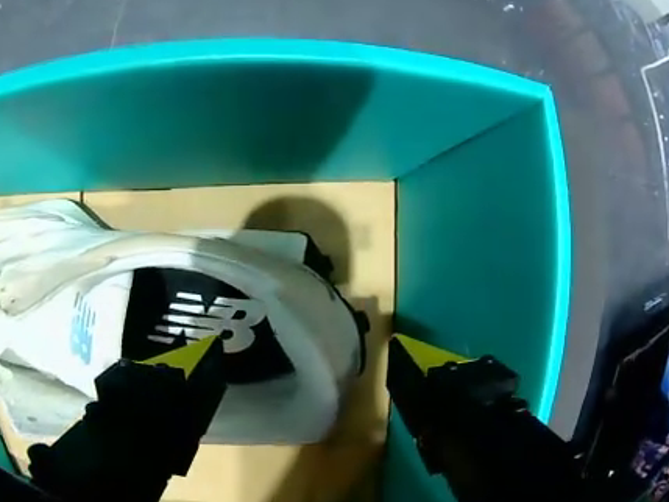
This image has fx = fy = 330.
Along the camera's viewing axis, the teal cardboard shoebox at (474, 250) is 5.2 in out.
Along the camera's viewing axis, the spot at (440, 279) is 6.4 in out.
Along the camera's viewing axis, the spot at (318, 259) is 7.7 in out.
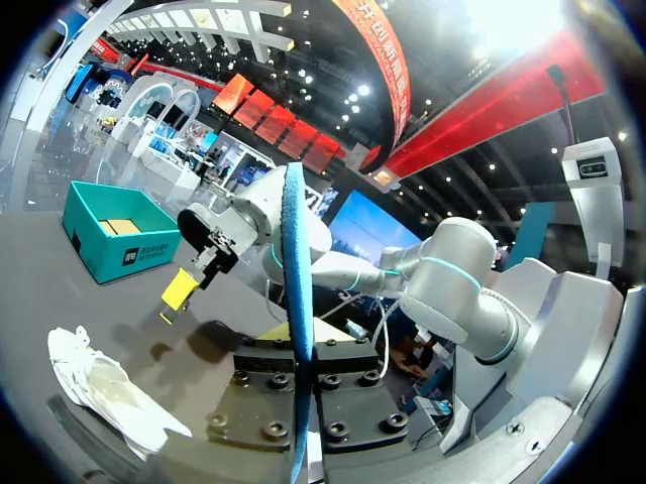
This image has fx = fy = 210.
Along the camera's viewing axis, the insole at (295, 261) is 2.9 in out.
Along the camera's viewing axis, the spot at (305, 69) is 182.5 in out.
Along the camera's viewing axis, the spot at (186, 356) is 14.6 in out.
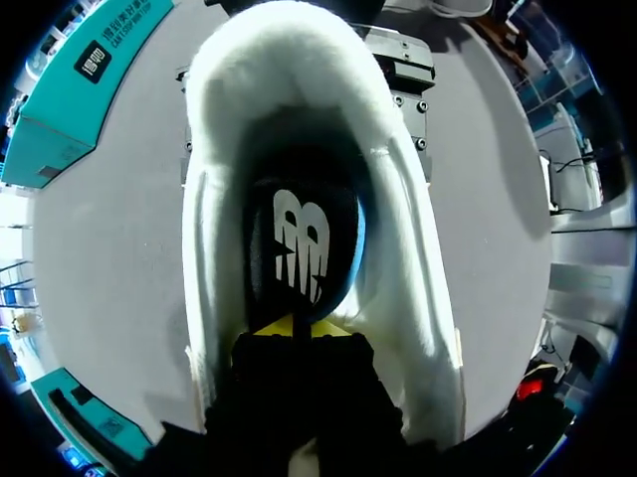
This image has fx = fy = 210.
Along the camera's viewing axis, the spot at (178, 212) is 5.5 in out.
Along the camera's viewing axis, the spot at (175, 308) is 5.4 in out.
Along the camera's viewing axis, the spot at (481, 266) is 5.7 in out.
